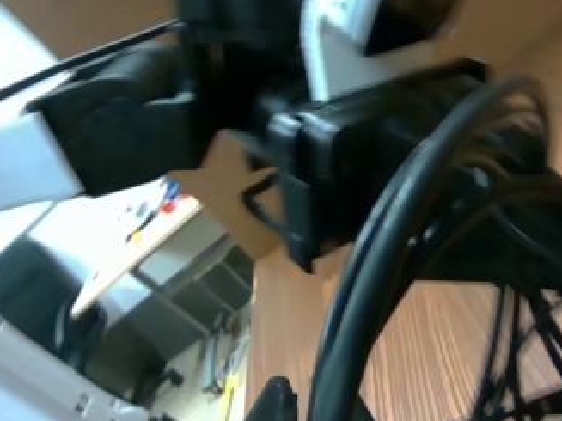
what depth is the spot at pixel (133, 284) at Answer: 2.82 m
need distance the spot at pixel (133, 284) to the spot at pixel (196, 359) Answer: 0.50 m
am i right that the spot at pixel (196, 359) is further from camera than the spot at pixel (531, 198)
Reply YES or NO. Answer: YES
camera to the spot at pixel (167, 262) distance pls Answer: 2.71 m
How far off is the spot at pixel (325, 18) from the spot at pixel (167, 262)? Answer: 2.60 m
